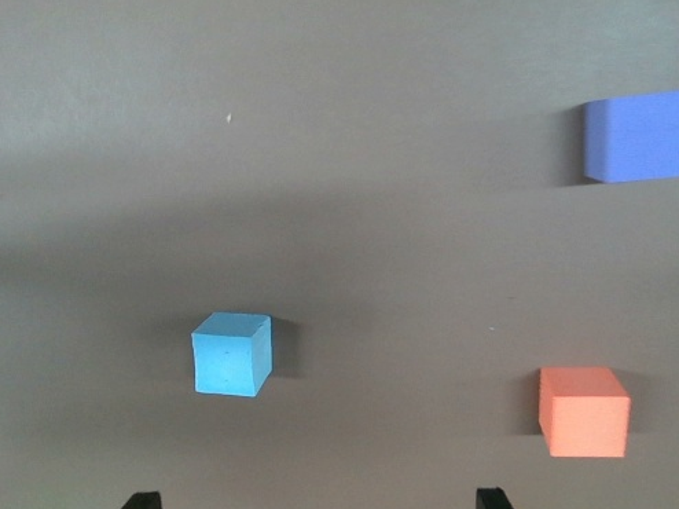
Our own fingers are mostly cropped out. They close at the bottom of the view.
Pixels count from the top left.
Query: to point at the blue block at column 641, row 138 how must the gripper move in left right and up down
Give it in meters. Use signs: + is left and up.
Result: -0.218, 0.153
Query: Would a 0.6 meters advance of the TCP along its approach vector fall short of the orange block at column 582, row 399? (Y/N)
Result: N
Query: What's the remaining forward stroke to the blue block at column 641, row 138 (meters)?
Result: 0.233
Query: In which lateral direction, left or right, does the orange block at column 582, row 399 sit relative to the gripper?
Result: right
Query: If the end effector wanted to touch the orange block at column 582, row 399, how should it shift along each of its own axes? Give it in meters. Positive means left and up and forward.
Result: -0.209, -0.056, 0.286
